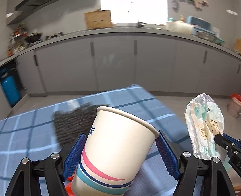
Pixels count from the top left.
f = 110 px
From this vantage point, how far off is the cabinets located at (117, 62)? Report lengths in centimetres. 112.2
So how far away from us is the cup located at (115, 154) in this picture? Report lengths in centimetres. 7.6
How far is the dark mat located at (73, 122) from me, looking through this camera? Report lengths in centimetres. 22.8
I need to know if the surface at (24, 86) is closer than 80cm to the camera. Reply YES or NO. NO
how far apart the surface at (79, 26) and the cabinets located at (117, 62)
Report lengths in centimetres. 94.9
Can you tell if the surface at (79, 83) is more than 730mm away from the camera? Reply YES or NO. YES
